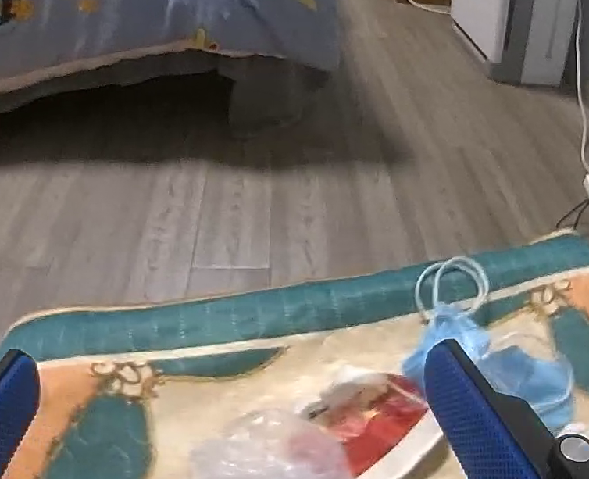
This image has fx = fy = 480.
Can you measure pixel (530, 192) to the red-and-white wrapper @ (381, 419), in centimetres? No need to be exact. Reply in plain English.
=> About 70 cm apart.
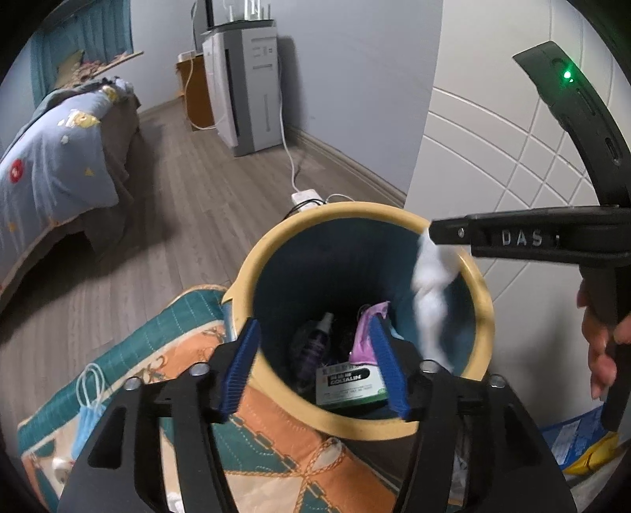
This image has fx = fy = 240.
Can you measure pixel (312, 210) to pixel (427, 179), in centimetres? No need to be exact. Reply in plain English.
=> About 24 cm apart.
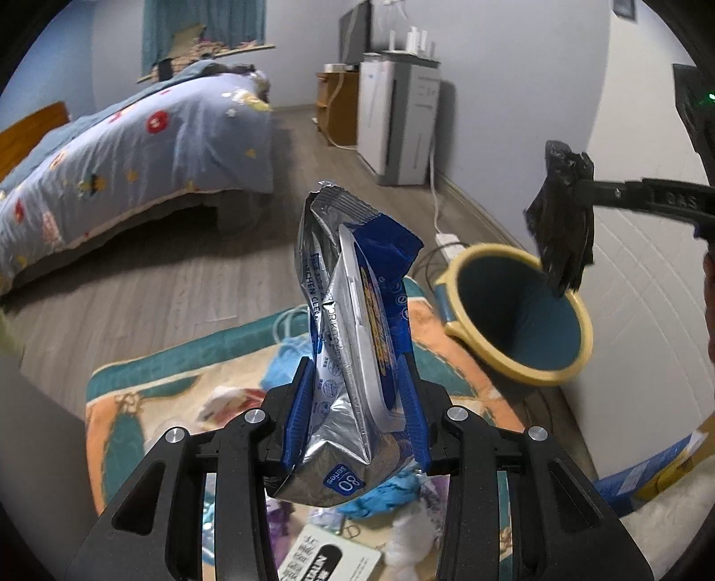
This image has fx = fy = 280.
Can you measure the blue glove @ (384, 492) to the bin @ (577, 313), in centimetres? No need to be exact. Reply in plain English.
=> About 40 cm apart.
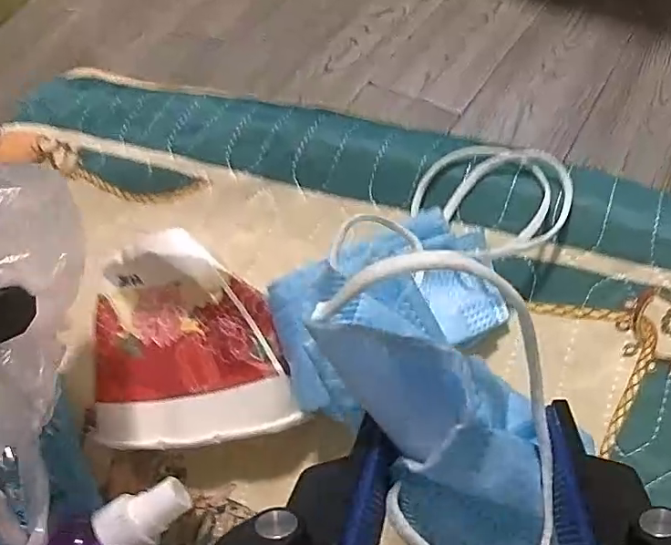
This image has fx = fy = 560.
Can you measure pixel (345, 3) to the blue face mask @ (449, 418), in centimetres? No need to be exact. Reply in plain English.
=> About 72 cm apart.
